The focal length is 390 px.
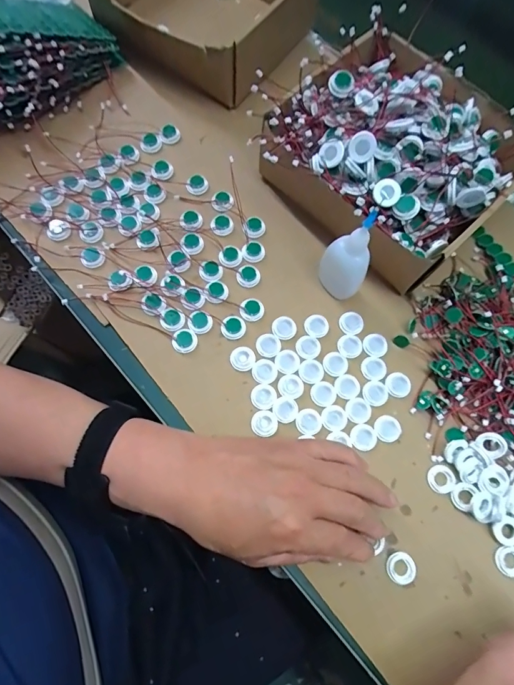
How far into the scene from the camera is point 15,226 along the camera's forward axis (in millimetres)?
380

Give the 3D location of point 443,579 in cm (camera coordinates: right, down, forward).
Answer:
(15.1, 19.2, 31.0)

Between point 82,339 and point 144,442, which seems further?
point 82,339

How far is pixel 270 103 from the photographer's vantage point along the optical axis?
0.365 m

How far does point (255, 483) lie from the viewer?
0.895 ft

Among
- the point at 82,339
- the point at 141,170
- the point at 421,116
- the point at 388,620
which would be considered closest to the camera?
the point at 388,620

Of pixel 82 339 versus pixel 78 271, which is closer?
pixel 78 271

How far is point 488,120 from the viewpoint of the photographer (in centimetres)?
39.5

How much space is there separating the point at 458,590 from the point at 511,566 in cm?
4.9

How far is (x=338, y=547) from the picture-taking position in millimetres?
270

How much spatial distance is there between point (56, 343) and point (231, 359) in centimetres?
62.8

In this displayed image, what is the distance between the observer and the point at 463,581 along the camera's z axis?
310mm

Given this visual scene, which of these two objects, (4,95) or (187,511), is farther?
(4,95)

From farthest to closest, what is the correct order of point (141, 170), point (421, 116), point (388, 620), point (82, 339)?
1. point (82, 339)
2. point (141, 170)
3. point (421, 116)
4. point (388, 620)

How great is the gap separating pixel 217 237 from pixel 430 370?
9.60 inches

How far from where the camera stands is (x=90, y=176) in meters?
0.402

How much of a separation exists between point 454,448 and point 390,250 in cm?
18.0

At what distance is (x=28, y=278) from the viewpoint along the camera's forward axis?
1104mm

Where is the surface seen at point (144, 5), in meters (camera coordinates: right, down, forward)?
(-0.140, -0.415, 0.494)

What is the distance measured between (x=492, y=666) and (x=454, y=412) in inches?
7.14

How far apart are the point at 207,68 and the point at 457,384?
1.344ft

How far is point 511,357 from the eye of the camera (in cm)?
35.5

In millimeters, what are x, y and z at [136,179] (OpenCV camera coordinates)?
(-127, -170, 410)
